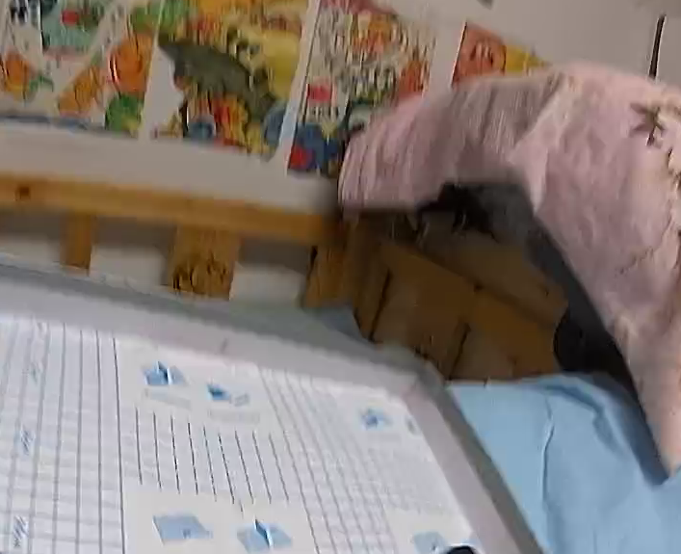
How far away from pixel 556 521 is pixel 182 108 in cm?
90.5

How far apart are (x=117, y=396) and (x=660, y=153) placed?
56.0cm

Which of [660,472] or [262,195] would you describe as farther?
[262,195]

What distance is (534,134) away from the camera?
0.62 meters

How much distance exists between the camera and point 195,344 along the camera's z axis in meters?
0.35

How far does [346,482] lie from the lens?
316mm

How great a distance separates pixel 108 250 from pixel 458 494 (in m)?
0.83

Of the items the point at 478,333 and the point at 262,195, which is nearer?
the point at 478,333

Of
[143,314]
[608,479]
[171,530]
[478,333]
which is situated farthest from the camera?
[478,333]

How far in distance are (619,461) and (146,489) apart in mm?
372

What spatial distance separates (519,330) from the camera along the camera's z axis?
0.76 meters

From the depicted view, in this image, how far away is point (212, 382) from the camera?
339 millimetres

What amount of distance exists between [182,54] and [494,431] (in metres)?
0.84

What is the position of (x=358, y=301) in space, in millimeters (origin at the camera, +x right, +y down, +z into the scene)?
(35, 46, 1150)

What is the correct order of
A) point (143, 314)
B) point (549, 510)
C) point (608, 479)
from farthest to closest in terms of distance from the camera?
point (608, 479) → point (549, 510) → point (143, 314)

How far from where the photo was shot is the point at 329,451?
1.088 feet

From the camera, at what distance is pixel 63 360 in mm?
288

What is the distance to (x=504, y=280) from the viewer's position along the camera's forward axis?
829mm

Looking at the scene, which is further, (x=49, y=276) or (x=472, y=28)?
(x=472, y=28)

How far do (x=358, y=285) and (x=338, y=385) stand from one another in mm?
741

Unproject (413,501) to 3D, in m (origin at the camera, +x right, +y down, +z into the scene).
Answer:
(0.047, 0.130, 0.332)

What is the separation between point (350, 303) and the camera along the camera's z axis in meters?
1.16

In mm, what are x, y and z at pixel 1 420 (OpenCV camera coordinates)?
(-151, 61, 229)
